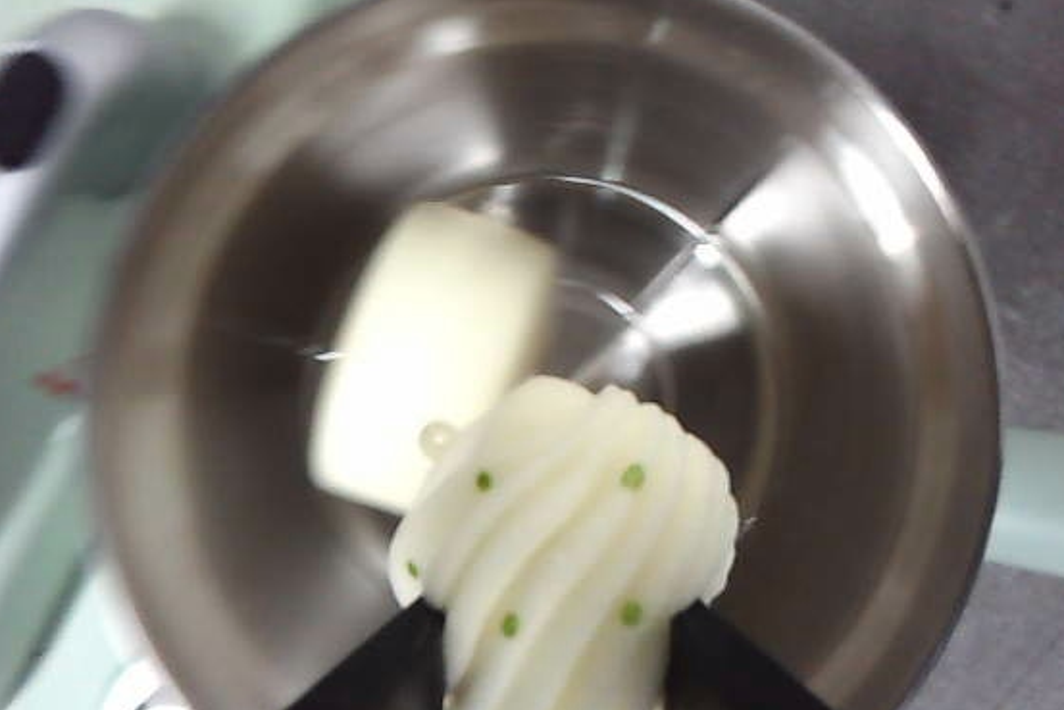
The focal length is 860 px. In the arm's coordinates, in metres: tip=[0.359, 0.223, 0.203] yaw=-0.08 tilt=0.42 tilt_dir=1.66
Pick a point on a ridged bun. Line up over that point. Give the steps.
Ridged bun: at (564, 605)
Going straight down, the gripper lands at: (557, 615)
Gap right in the picture ≈ 0.002 m
Gap up in the picture ≈ 0.005 m
Picture right, in the arm's axes = (cos(yaw), sin(yaw)) = (cos(-0.08), sin(-0.08)) = (0.997, -0.080)
Picture up, in the arm's axes = (-sin(yaw), cos(yaw)) = (0.080, 0.997)
Move = gap right × picture right + gap up × picture up = 0.002 × (0.997, -0.080) + 0.005 × (0.080, 0.997) = (0.002, 0.005) m
New position = tip + move = (0.359, 0.223) + (0.002, 0.005) = (0.361, 0.228) m
Length of the move = √(0.002² + 0.005²) = 0.005 m
Lined up to begin with (within 0.02 m)? 0.005 < 0.02, so yes
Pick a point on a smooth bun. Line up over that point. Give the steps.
Smooth bun: at (430, 353)
Going straight down, the gripper lands at: (557, 615)
Gap right in the picture ≈ -0.026 m
Gap up in the picture ≈ 0.041 m
Picture right, in the arm's axes = (cos(yaw), sin(yaw)) = (cos(-0.08), sin(-0.08)) = (0.997, -0.080)
Picture up, in the arm's axes = (-sin(yaw), cos(yaw)) = (0.080, 0.997)
Move = gap right × picture right + gap up × picture up = -0.026 × (0.997, -0.080) + 0.041 × (0.080, 0.997) = (-0.023, 0.043) m
New position = tip + move = (0.359, 0.223) + (-0.023, 0.043) = (0.336, 0.266) m
Length of the move = √((-0.023)² + 0.043²) = 0.049 m
Lined up to begin with (within 0.02 m)? 0.049 ≥ 0.02, so no
